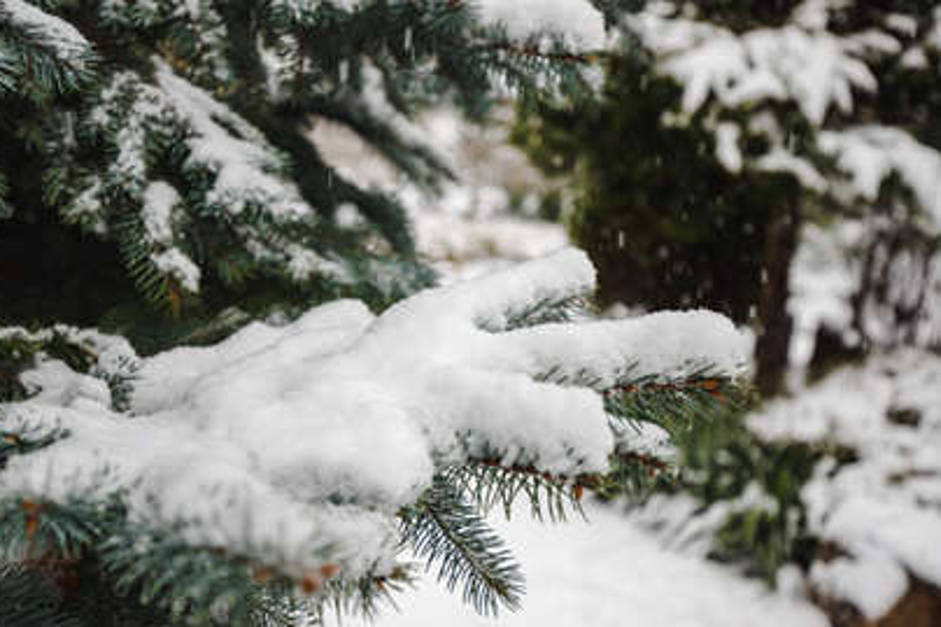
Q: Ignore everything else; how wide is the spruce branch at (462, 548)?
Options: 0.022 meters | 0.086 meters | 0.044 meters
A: 0.044 meters
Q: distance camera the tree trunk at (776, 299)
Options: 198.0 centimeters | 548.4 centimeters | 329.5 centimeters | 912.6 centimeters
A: 198.0 centimeters
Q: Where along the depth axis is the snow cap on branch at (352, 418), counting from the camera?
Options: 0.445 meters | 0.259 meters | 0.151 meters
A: 0.445 meters
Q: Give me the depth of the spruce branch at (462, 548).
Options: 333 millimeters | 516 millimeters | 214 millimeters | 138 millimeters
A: 516 millimeters
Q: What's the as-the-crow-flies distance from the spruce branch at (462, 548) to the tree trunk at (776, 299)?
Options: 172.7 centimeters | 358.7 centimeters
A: 172.7 centimeters
